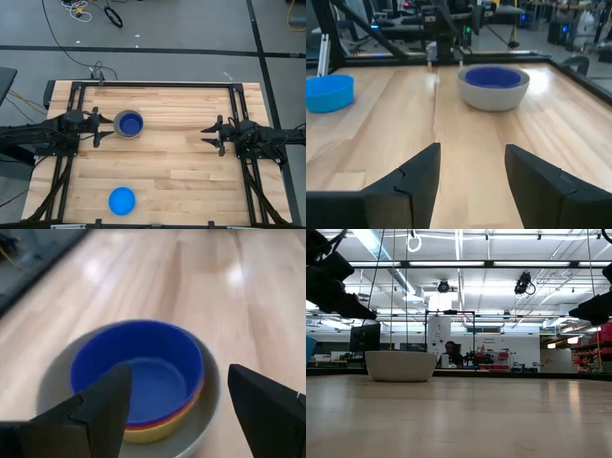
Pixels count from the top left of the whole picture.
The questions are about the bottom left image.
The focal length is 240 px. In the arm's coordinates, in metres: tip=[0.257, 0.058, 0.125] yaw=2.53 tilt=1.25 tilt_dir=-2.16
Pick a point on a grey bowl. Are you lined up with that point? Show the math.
Grey bowl: pixel (206, 421)
Where the gripper would land, going straight down: (184, 451)
Gap right in the picture ≈ 0.018 m
Gap up in the picture ≈ 0.022 m
Picture right, in the arm's axes = (cos(yaw), sin(yaw)) = (cos(2.53), sin(2.53)) = (-0.819, 0.574)
Picture up, in the arm's axes = (-sin(yaw), cos(yaw)) = (-0.574, -0.819)
Move = gap right · picture right + gap up · picture up = 0.018 · (-0.819, 0.574) + 0.022 · (-0.574, -0.819) = (-0.027, -0.008) m
Target = tip + move = (0.257, 0.058) + (-0.027, -0.008) = (0.230, 0.050) m
Distance to move = √((-0.027)² + (-0.008)²) = 0.028 m
Lined up (within 0.02 m)? 0.028 ≥ 0.02, so no
